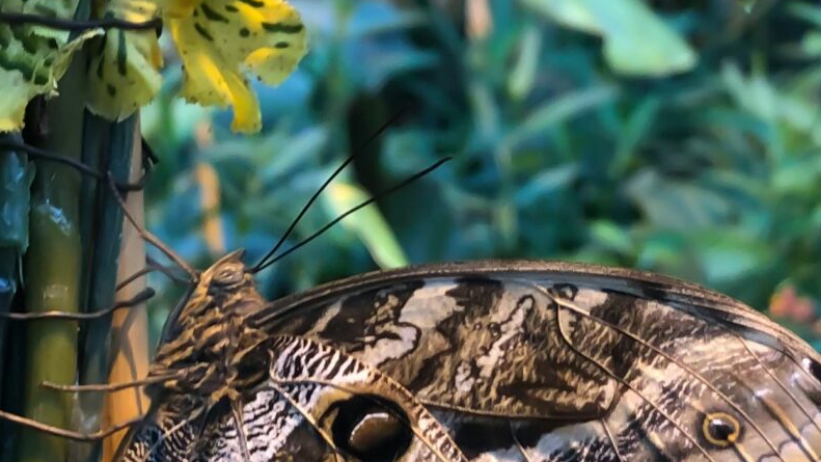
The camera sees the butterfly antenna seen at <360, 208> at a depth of 231 mm.
